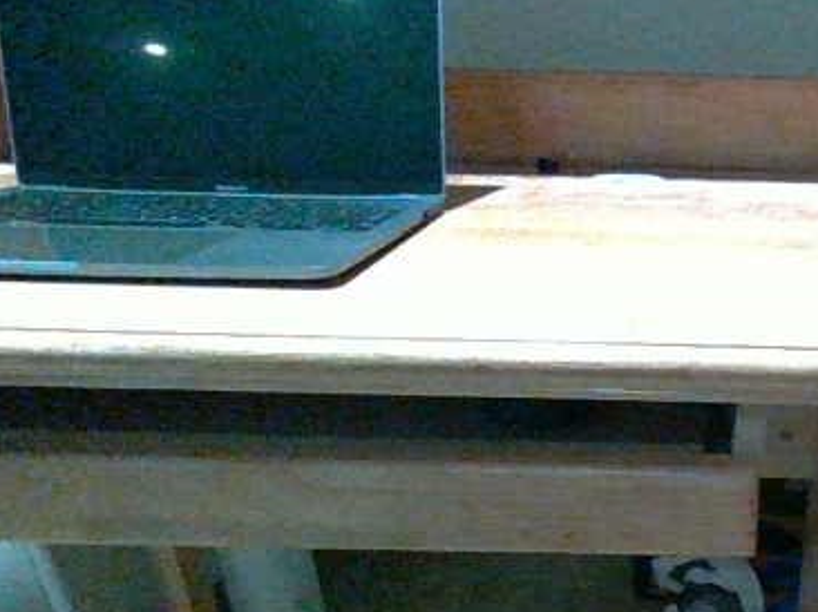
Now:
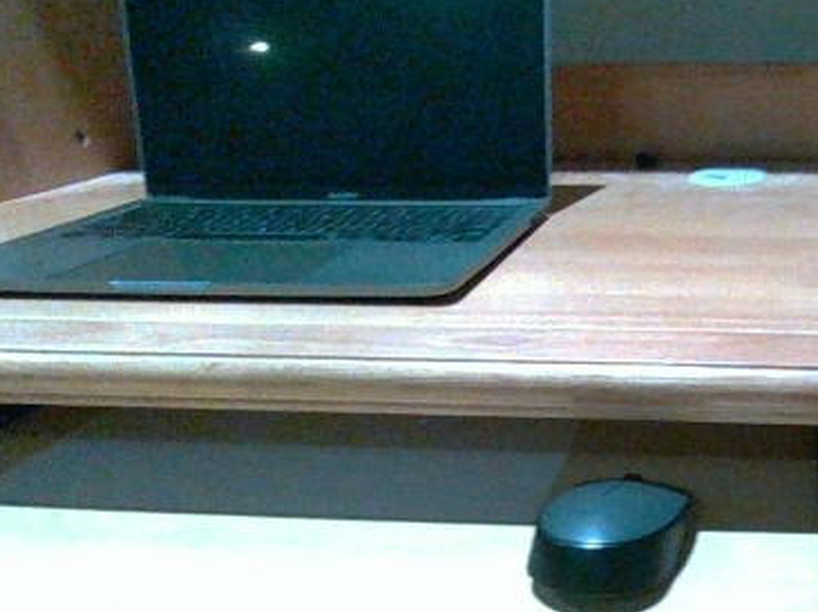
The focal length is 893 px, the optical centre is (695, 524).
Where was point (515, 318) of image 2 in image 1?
[399, 302]
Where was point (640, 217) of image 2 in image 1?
[535, 215]
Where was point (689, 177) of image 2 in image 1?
[587, 181]
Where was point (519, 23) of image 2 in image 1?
[412, 21]
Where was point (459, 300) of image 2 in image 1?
[342, 284]
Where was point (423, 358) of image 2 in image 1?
[300, 336]
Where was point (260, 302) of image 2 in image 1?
[135, 285]
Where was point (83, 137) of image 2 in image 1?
out of view
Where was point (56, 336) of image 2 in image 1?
out of view
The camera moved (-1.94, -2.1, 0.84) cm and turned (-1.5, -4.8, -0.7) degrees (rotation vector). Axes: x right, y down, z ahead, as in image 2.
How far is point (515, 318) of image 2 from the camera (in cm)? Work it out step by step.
In image 1: (399, 302)
Lens distortion: small
Without the rotation = (399, 302) rotated by (1.5, 4.8, 0.7) degrees = (481, 279)
Disparity in y = 279 - 318 = -39 px
Pixels from centre = 279 - 524 = -245 px
Depth = (focal length · move down - pixels from centre · move ahead) / disparity = (893 · (-2.1) - (-245) · 0.84) / (-39) = (-1875.3 - (-205.8)) / (-39) = -1669.5 / (-39) = 42.8 cm
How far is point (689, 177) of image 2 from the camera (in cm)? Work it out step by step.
In image 1: (587, 181)
Lens distortion: small
Without the rotation = (587, 181) rotated by (1.5, 4.8, 0.7) degrees = (666, 155)
Disparity in x = 666 - 689 = -23 px
Pixels from centre = 666 - 695 = -29 px
Depth = (focal length · move right - pixels from centre · move ahead) / disparity = (893 · (-1.94) - (-29) · 0.84) / (-23) = (-1732.42 - (-24.36)) / (-23) = -1708.06 / (-23) = 74.3 cm
